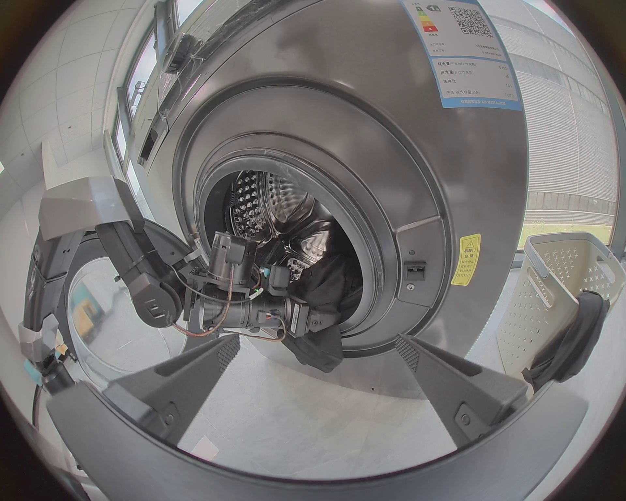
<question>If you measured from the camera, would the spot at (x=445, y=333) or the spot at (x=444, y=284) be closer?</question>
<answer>spot at (x=444, y=284)</answer>
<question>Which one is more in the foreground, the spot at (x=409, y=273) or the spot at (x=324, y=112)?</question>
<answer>spot at (x=324, y=112)</answer>
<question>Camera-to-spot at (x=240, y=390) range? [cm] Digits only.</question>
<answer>48.2</answer>
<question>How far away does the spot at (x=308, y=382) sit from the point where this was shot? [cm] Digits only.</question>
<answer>47.5</answer>
